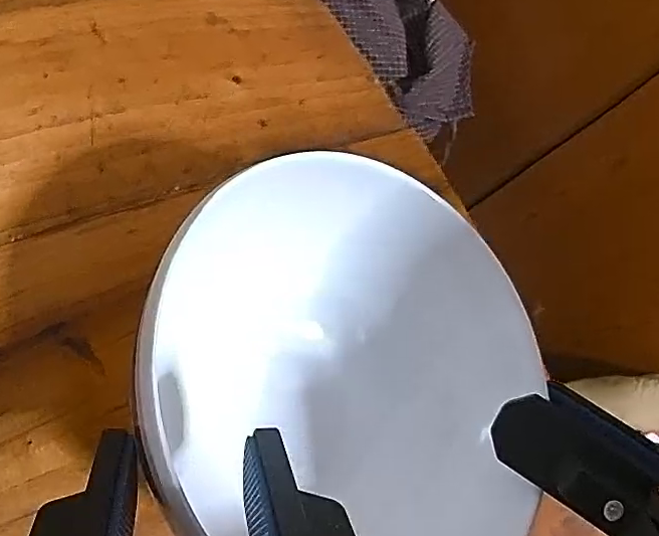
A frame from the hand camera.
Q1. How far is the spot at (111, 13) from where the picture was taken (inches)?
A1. The spot at (111, 13) sits 8.7 inches from the camera.

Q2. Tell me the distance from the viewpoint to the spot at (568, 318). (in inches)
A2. The distance between the camera and the spot at (568, 318) comes out to 37.2 inches.

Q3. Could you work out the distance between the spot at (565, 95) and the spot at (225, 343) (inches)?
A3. Going straight from the spot at (565, 95) to the spot at (225, 343) covers 31.7 inches.

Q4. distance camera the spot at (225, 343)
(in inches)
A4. Relative to the camera, the spot at (225, 343) sits at a depth of 6.0 inches.

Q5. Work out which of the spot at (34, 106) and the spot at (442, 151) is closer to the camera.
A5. When the spot at (34, 106) and the spot at (442, 151) are compared by distance to the camera, the closer is the spot at (34, 106).

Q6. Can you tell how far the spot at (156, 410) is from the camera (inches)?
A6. The estimated depth of the spot at (156, 410) from the camera is 4.3 inches.

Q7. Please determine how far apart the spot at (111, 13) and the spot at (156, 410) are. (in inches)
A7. The spot at (156, 410) lies at a distance from the spot at (111, 13) of about 7.0 inches.

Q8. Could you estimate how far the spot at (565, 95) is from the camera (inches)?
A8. Measured from the camera, the spot at (565, 95) is 32.2 inches away.

